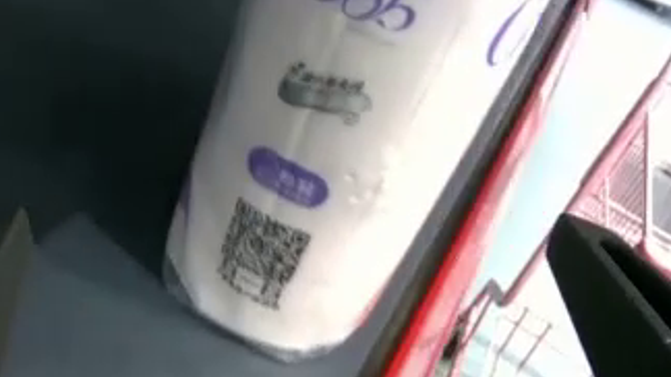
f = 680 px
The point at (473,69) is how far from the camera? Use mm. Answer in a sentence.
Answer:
In camera coordinates, the point at (473,69) has a depth of 179 mm.
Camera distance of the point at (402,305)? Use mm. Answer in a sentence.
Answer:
The point at (402,305) has a depth from the camera of 275 mm.
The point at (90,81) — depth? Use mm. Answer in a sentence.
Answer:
In this image, the depth of the point at (90,81) is roughly 320 mm.
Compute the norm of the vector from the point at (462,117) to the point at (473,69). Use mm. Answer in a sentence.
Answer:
The 3D distance between the point at (462,117) and the point at (473,69) comes to 15 mm.
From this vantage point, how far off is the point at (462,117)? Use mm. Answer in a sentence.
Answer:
The point at (462,117) has a depth from the camera of 190 mm.
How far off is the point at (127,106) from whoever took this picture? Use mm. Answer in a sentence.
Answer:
In camera coordinates, the point at (127,106) has a depth of 317 mm.
